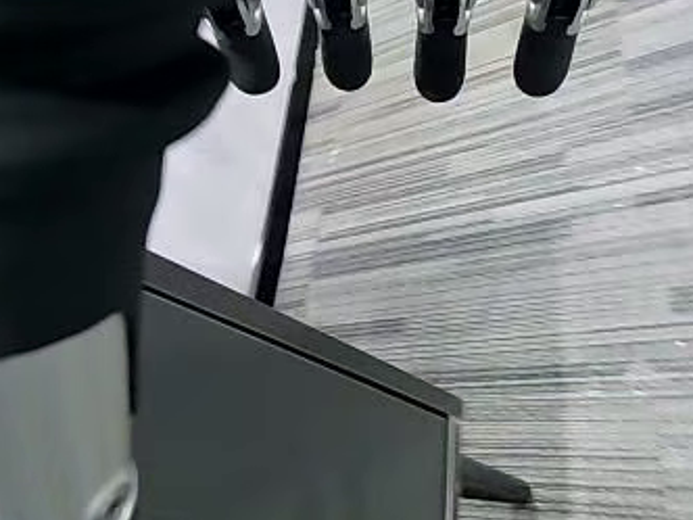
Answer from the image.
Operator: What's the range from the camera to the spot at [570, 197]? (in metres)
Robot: 0.760
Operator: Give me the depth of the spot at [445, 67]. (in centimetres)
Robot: 17.5
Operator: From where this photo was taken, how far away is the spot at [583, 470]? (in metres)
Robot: 0.633
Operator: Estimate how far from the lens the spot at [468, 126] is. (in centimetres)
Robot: 90.9
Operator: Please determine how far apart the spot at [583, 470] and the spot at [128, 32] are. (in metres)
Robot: 0.665
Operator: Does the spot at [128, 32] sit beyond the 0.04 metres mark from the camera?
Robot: yes
